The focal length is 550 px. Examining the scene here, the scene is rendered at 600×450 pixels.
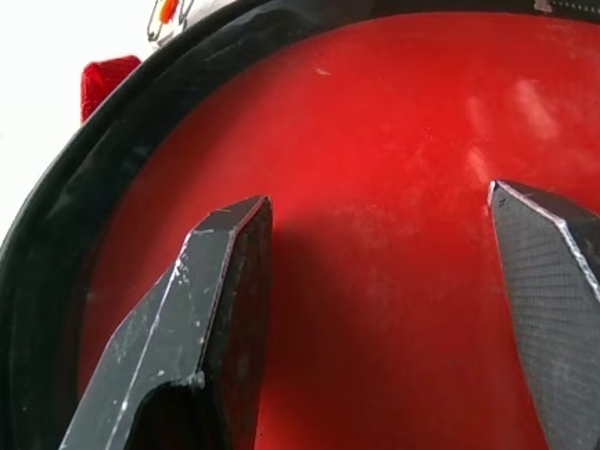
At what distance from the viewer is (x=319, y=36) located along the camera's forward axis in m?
0.13

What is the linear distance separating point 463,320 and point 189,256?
0.169 feet

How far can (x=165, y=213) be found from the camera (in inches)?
4.77

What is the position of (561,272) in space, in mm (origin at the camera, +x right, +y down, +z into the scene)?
(34, 6, 70)

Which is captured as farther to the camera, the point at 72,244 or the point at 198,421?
the point at 72,244

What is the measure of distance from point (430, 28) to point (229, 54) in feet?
0.16

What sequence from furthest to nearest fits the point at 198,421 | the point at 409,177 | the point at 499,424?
the point at 409,177 → the point at 499,424 → the point at 198,421

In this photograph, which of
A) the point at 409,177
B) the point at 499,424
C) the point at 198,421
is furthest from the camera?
the point at 409,177

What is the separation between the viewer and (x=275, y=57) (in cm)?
13.3

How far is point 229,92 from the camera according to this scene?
0.432 ft

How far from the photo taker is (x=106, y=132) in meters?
0.12

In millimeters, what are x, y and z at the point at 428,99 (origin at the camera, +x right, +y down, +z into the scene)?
(29, -28, 121)

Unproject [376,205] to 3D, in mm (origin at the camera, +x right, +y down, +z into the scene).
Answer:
(16, -4, 111)

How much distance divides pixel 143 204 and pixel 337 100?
49mm

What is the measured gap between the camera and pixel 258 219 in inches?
3.71

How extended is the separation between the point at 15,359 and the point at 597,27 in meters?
0.14

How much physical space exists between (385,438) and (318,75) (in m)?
0.08

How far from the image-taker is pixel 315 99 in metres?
0.13

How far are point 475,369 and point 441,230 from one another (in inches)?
1.06

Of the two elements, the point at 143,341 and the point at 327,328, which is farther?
the point at 327,328

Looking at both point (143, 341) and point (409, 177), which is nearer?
point (143, 341)

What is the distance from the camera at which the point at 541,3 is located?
12.3 cm

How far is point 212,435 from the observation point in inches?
2.53
